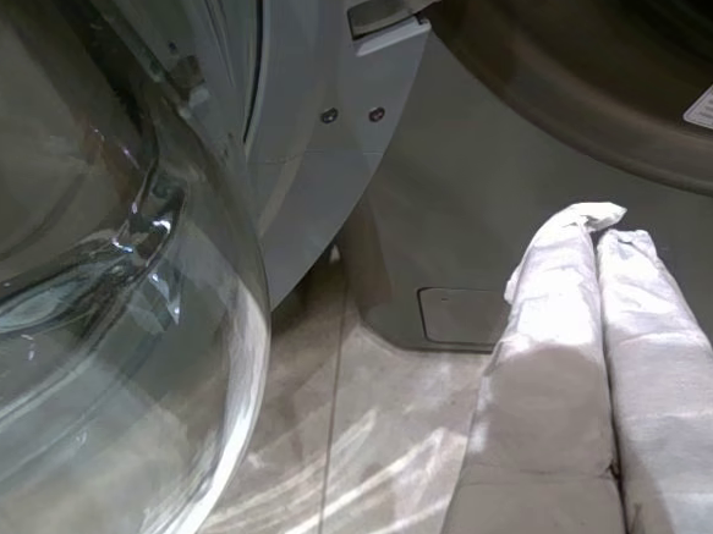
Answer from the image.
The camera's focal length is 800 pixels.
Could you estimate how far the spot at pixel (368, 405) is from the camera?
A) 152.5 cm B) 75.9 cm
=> B
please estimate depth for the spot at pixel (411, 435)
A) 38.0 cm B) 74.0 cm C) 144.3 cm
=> B
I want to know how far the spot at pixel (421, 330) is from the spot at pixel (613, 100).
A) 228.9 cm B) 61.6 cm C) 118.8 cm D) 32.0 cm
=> D
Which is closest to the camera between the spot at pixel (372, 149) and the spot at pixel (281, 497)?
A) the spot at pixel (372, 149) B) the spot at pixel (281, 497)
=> A
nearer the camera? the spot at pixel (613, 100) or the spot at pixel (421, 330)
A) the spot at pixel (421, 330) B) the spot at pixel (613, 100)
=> B
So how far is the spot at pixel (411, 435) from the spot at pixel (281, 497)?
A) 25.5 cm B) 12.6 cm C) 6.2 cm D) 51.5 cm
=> B
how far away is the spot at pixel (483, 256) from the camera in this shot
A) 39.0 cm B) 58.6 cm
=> B
